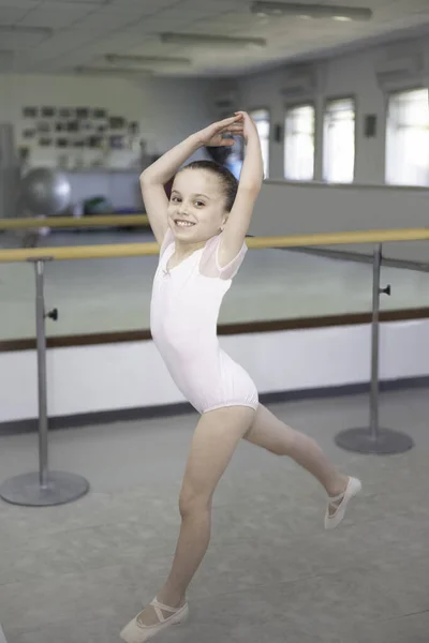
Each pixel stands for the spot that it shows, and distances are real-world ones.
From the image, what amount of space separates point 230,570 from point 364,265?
1844mm

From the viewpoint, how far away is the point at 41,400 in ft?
9.11

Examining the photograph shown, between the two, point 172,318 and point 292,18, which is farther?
point 292,18

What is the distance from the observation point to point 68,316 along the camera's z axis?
3744mm

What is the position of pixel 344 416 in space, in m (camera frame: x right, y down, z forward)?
(0.53, 0.38, 3.53)

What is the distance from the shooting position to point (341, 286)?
14.1 feet

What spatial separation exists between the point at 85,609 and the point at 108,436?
4.40 feet

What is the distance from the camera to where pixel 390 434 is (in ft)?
10.7

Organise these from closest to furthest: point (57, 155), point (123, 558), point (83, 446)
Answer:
point (123, 558) < point (83, 446) < point (57, 155)

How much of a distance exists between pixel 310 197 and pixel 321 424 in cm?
524

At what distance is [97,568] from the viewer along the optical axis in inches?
84.7

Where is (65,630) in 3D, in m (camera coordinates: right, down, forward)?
(-0.31, 0.66, 1.85)

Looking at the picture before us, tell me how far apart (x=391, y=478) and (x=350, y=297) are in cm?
154

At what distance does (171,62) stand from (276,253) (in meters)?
10.7

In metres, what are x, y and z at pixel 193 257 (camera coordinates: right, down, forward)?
(-0.04, -0.13, 1.71)

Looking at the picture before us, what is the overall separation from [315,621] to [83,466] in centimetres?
126

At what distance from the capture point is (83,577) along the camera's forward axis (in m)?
2.10

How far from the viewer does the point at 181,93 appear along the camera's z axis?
50.8 ft

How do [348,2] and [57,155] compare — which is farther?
[57,155]

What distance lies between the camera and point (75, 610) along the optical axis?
1.94 metres

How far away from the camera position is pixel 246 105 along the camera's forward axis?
1538 cm

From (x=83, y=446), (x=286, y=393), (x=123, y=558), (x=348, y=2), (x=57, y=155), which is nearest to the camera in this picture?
(x=123, y=558)
